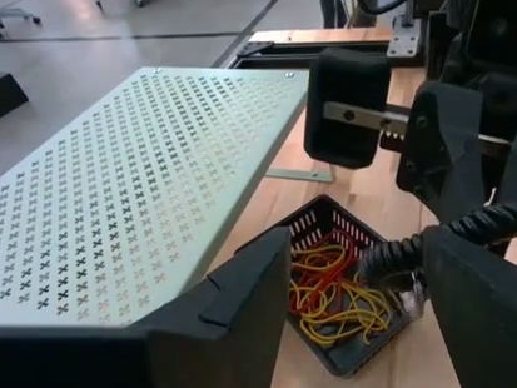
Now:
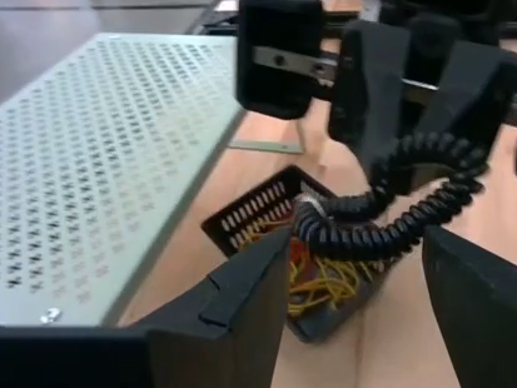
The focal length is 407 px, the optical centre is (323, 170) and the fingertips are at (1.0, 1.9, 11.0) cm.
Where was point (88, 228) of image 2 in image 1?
[130, 257]
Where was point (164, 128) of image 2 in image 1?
[203, 159]
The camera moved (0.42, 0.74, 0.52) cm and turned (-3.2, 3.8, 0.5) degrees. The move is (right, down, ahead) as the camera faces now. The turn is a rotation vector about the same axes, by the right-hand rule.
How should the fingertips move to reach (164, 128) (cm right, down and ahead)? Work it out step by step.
Match in image 1: (203, 159)
Lens distortion: small
Without the rotation = (203, 159) rotated by (3.2, -3.8, -0.5) degrees = (172, 137)
Disparity in y = 137 − 128 = 9 px, too small to triangulate
Estimated depth ≈ 31.8 cm
Right of the camera = (x − centre x) × depth ÷ focal length = (164 − 323) × 31.8 ÷ 407 = -12.4 cm
Down from the camera = (y − centre y) × depth ÷ focal length = (128 − 170) × 31.8 ÷ 407 = -3.3 cm
Offset = (right, down, depth) − fingertips = (-12.4, -3.3, 31.8) − (1.0, 1.9, 11.0) = (-13.4, -5.2, 20.8) cm
Would closing now pinch that exact spot? no
